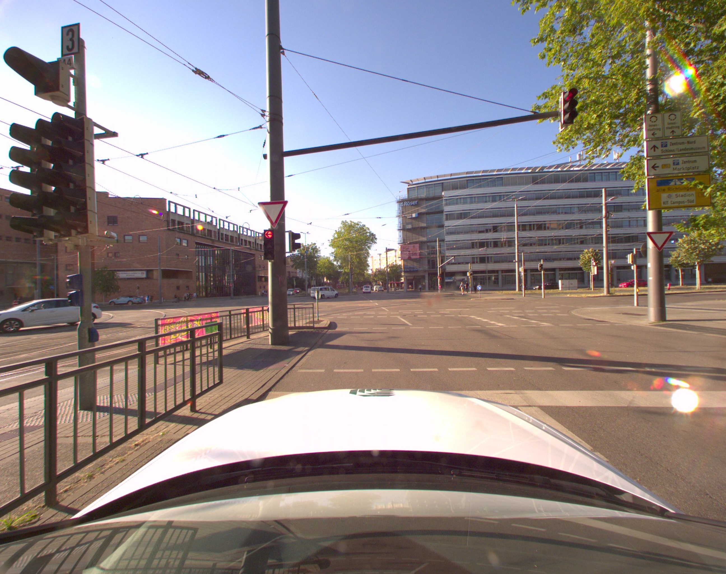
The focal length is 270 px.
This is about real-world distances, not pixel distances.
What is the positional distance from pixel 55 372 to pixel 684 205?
1924 centimetres

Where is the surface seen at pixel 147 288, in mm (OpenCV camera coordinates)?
(-42762, 537, 52635)

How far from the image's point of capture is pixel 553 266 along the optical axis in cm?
5740

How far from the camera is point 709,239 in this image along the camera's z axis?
10875mm

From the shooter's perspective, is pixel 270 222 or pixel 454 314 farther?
pixel 454 314

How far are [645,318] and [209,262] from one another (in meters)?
71.9

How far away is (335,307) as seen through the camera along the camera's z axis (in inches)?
845

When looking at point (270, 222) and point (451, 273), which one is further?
point (451, 273)

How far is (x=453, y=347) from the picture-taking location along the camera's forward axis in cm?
680

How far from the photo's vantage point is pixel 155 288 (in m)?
52.9

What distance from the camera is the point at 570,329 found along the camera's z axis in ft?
29.8

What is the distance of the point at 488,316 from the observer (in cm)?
1308

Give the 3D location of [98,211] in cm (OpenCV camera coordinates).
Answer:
(-326, -89, 329)

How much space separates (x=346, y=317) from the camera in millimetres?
13855

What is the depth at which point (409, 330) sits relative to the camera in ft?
31.0

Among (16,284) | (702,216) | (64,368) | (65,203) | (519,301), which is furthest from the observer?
(16,284)

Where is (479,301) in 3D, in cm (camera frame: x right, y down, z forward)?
(929, 135, 2258)

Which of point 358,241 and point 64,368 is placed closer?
point 64,368

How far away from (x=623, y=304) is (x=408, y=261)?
4766 cm

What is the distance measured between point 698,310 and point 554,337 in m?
10.9

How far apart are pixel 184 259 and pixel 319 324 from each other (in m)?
60.7

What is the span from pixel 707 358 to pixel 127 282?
7075 centimetres

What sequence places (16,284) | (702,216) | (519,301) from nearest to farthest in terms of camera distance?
(702,216) < (519,301) < (16,284)
